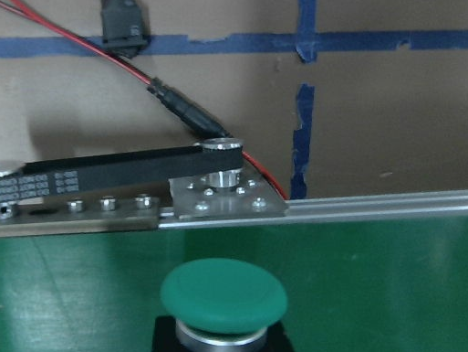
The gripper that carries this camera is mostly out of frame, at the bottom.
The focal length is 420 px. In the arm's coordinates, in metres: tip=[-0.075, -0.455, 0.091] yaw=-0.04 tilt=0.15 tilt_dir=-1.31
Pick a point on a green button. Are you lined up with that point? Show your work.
Green button: pixel (218, 295)
Spot straight below the gripper: (197, 244)
Offset right in the image ≈ -0.001 m
Offset up in the image ≈ 0.029 m (measured in the arm's xy plane; from this camera angle, the point appears below the landing spot)
Image right, in the arm's axes = (cos(yaw), sin(yaw)) = (cos(-0.04), sin(-0.04)) = (0.999, -0.040)
Image up, in the arm's axes = (-sin(yaw), cos(yaw)) = (0.040, 0.999)
Move = offset right * image right + offset up * image up = -0.001 * (0.999, -0.040) + 0.029 * (0.040, 0.999) = (0.000, 0.029) m
Goal = tip + move = (-0.075, -0.455) + (0.000, 0.029) = (-0.075, -0.426) m
Distance to move = sqrt(0.000^2 + 0.029^2) = 0.029 m
Lined up (within 0.02 m)? 0.029 >= 0.02, so no
